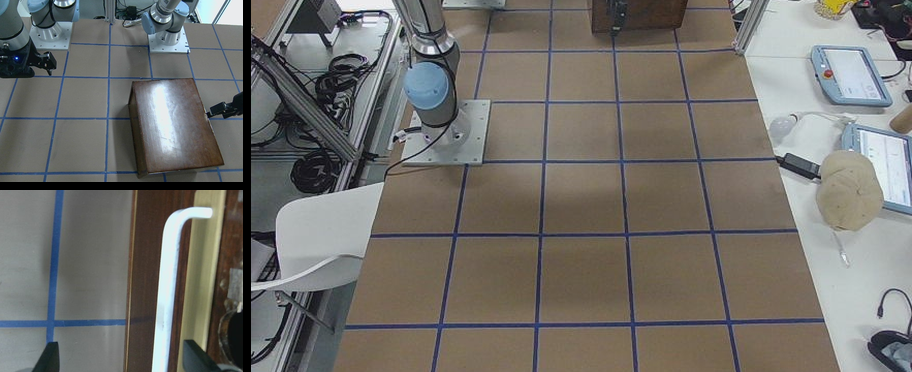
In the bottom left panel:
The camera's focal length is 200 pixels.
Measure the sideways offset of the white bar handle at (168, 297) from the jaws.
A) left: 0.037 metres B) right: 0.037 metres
B

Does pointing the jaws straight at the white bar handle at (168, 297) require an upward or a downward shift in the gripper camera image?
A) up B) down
A

